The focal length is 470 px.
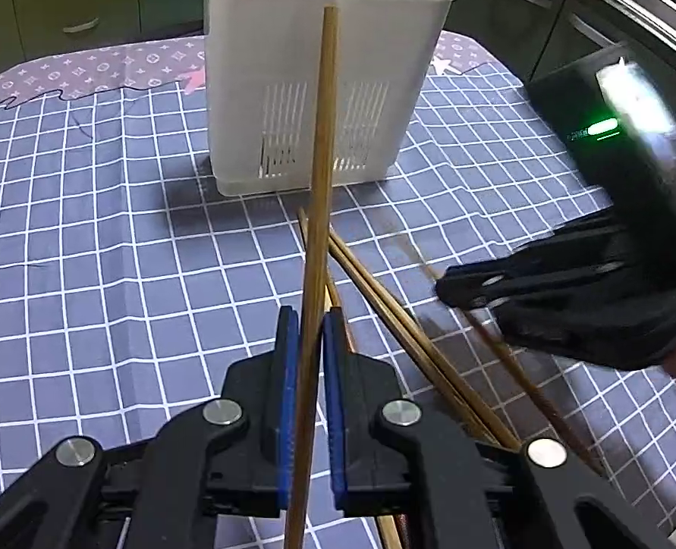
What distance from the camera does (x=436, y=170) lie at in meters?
0.38

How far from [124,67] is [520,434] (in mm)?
460

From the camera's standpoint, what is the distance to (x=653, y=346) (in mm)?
132

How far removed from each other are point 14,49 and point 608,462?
1.89 m

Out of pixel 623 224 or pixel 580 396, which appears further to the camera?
pixel 580 396

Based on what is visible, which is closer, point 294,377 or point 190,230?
point 294,377

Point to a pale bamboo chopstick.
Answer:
[324,136]

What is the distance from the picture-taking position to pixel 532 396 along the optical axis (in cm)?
27.7

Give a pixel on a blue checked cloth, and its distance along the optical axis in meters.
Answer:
[85,243], 0.280 meters

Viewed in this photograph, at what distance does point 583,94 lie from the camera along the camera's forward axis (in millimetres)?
132

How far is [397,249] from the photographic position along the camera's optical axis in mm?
325

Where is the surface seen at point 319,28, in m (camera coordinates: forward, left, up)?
(0.224, 0.009, 0.130)

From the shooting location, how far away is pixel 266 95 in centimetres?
25.5

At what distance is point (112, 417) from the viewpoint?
0.22 metres

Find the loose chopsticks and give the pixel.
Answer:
(388, 311)

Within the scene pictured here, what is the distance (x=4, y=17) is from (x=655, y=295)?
1795mm

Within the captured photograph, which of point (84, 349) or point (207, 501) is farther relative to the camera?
point (84, 349)

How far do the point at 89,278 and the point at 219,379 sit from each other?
107mm

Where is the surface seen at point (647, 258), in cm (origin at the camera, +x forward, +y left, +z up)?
(13.2, -10.4, 0.1)

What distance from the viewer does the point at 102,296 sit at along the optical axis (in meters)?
0.26

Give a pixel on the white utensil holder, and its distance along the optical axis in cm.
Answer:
(262,52), 22.8 cm
